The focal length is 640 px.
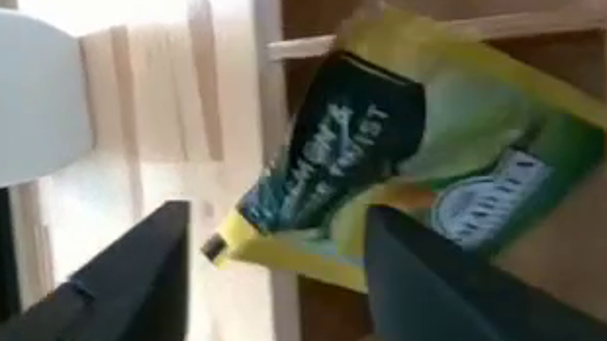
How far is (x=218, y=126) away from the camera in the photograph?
0.217 m

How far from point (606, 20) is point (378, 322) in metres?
0.085

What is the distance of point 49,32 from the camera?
236mm

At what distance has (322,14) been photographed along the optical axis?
154 millimetres

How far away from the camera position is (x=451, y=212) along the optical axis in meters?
0.131

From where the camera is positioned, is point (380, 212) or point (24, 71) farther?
point (24, 71)

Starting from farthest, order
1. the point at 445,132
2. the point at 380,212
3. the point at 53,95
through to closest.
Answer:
the point at 53,95 → the point at 445,132 → the point at 380,212

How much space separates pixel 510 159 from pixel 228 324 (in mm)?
131

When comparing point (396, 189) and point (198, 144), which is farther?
point (198, 144)

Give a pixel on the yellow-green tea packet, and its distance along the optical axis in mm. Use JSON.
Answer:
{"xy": [423, 169], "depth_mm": 127}

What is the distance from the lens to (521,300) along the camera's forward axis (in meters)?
0.075

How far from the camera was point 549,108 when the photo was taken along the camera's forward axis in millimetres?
130

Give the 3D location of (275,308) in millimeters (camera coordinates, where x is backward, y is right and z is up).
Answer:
(-149, -7, -32)

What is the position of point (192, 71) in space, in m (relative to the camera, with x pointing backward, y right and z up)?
(-0.220, -0.039, 0.035)

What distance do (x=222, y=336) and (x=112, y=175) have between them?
7.8 cm

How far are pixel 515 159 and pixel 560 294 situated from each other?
46 millimetres

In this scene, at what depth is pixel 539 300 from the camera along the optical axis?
0.247 ft

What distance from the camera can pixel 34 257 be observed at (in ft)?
0.956
